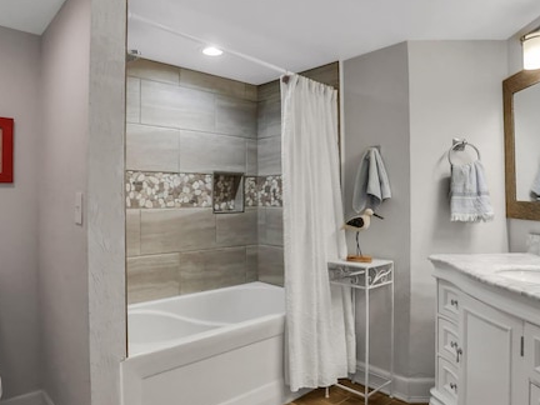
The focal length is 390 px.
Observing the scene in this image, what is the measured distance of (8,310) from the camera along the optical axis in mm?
2238

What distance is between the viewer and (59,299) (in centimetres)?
199

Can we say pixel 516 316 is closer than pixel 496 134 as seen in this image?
Yes

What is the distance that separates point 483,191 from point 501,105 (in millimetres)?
620

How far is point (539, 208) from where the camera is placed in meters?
2.33

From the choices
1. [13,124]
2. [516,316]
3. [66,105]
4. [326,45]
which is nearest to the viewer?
[516,316]

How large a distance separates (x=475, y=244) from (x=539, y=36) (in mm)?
1248

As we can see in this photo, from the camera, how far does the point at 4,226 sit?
223cm

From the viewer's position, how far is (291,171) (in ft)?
8.16

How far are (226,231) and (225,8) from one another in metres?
1.83

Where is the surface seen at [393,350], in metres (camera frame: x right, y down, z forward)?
(0.82, 0.99, 2.65)

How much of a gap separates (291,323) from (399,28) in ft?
6.31

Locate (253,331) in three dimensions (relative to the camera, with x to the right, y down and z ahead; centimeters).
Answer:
(-10, 77, 231)

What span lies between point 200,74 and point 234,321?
207 cm

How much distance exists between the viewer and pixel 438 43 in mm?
2569

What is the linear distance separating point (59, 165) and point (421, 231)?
220 centimetres

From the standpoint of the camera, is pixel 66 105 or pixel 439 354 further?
pixel 439 354

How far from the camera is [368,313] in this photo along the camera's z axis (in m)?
2.57

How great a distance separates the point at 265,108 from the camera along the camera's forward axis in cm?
351

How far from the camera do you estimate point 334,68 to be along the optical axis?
2.96 metres

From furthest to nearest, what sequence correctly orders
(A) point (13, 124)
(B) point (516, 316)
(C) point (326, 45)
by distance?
(C) point (326, 45)
(A) point (13, 124)
(B) point (516, 316)

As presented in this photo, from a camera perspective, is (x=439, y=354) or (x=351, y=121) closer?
(x=439, y=354)

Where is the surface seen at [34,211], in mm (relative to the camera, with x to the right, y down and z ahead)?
(-1463, 57, 2337)
